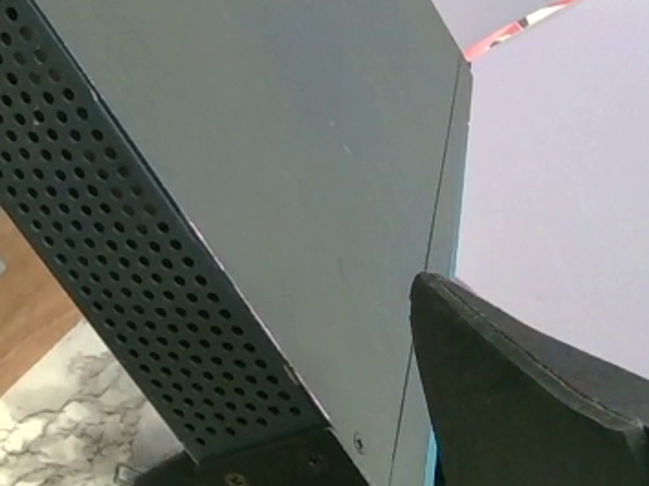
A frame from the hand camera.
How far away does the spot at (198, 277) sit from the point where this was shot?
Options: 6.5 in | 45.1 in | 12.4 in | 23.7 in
6.5 in
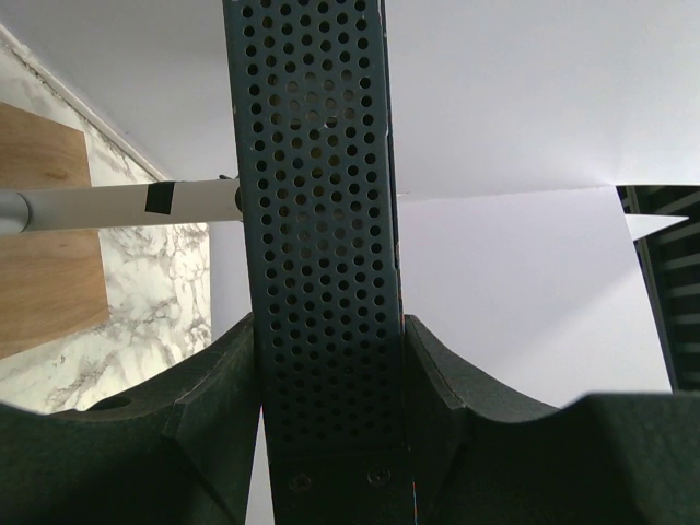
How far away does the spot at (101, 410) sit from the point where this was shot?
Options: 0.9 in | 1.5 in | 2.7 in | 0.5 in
2.7 in
